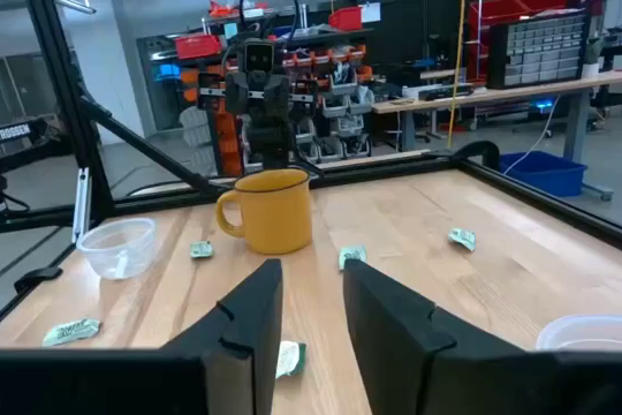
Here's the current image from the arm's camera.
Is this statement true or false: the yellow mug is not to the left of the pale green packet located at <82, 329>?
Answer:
True.
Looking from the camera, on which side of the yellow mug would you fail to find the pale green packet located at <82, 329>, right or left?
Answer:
Right.
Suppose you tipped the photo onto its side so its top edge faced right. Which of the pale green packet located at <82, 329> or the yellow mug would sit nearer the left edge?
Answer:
The pale green packet.
